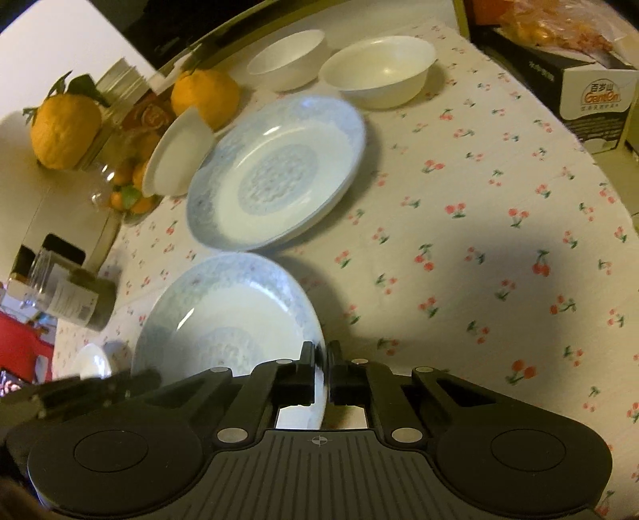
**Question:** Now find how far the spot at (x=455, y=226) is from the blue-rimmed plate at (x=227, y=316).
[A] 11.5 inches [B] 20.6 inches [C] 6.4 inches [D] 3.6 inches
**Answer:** C

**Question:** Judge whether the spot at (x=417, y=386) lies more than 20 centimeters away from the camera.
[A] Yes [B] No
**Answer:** B

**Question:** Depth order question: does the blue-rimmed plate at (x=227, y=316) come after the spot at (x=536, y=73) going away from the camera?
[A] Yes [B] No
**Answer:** B

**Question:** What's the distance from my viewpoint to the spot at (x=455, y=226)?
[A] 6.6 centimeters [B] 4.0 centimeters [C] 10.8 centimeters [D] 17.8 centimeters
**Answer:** D

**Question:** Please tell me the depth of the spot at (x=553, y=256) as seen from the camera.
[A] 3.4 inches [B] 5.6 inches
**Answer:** B

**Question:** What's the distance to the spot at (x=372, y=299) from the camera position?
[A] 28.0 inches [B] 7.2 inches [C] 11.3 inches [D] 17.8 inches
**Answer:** B

